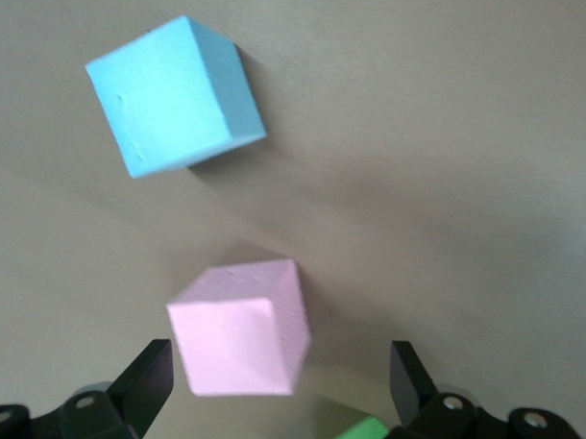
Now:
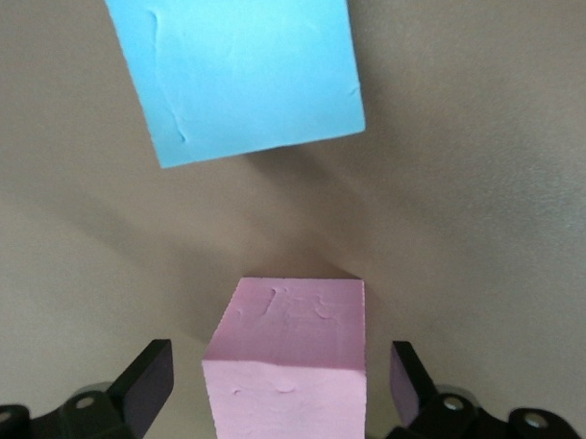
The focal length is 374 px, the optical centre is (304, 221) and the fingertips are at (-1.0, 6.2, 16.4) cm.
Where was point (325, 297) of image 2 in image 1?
[262, 270]
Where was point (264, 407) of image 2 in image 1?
[214, 341]
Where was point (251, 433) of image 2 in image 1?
[209, 365]
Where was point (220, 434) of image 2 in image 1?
[189, 369]
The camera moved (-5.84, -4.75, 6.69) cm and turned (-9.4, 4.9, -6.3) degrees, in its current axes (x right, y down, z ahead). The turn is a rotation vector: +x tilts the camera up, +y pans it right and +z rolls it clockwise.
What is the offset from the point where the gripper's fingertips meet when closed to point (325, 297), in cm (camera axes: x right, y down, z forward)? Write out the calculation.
Match in image 1: (262, 270)
Lens distortion: small
With the camera's turn undone = (262, 270) rotated by (9.4, -4.9, 6.3) degrees = (228, 202)
Disparity in x = 228 − 325 = -97 px
Pixels from centre = 228 − 304 = -76 px
Depth = (focal length × move right − pixels from centre × move ahead) ÷ disparity = (374 × (-5.84) − (-76) × 6.69) ÷ (-97) = (-2184.16 − (-508.44)) ÷ (-97) = -1675.72 ÷ (-97) = 17.3 cm
Right of the camera = (x − centre x) × depth ÷ focal length = (325 − 304) × 17.3 ÷ 374 = 1.0 cm
Down from the camera = (y − centre y) × depth ÷ focal length = (297 − 221) × 17.3 ÷ 374 = 3.5 cm
Offset = (right, down, depth) − fingertips = (1.0, 3.5, 17.3) − (-1.0, 6.2, 16.4) = (2.0, -2.7, 0.9) cm
Between the fingers? no
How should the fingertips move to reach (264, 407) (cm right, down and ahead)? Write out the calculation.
Match in image 1: (214, 341)
Lens distortion: small
With the camera's turn undone = (214, 341) rotated by (9.4, -4.9, 6.3) degrees = (174, 266)
Disparity in y = 266 − 407 = -141 px
Pixels from centre = 266 − 221 = 45 px
Depth = (focal length × move down − pixels from centre × move ahead) ÷ disparity = (374 × (-4.75) − 45 × 6.69) ÷ (-141) = (-1776.5 − 301.05) ÷ (-141) = -2077.55 ÷ (-141) = 14.7 cm
Right of the camera = (x − centre x) × depth ÷ focal length = (264 − 304) × 14.7 ÷ 374 = -1.6 cm
Down from the camera = (y − centre y) × depth ÷ focal length = (407 − 221) × 14.7 ÷ 374 = 7.3 cm
Offset = (right, down, depth) − fingertips = (-1.6, 7.3, 14.7) − (-1.0, 6.2, 16.4) = (-0.6, 1.1, -1.7) cm
Between the fingers? maybe
